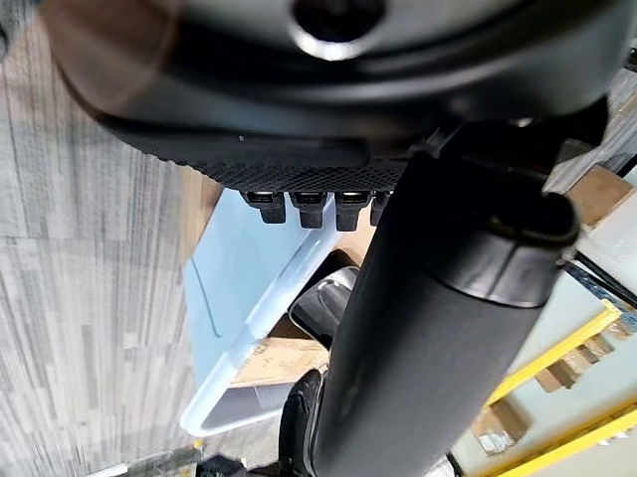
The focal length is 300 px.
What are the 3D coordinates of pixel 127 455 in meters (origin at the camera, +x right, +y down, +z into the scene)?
(-0.961, 0.961, 1.391)

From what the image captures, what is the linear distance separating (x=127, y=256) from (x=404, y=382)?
83.3cm

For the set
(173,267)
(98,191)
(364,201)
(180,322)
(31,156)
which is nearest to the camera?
(364,201)

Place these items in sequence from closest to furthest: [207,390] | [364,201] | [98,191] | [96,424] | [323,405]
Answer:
[323,405] → [364,201] → [207,390] → [98,191] → [96,424]

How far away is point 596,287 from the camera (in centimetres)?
130.6

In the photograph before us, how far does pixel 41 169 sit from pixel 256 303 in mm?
519

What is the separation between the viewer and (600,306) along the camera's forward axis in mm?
1456

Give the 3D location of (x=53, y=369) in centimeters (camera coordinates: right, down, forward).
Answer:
(-80.3, 34.1, 84.9)

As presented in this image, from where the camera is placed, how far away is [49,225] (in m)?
0.597

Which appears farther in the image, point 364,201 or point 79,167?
point 79,167

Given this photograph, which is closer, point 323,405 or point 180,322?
point 323,405

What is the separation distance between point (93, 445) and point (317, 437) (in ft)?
5.434

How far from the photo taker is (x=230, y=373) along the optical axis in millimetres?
364

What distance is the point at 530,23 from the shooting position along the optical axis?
0.034 metres

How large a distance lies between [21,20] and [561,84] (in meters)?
0.661

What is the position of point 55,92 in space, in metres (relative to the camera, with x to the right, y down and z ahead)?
(-0.444, -0.251, 0.471)

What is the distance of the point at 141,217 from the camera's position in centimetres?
67.1

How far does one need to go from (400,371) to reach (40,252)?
84.7 cm

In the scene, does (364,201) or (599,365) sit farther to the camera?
(599,365)

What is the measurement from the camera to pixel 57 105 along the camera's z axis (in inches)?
18.98

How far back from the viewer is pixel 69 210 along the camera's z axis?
23.46 inches

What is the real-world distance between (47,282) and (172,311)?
0.994 feet

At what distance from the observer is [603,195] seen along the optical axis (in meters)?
1.326
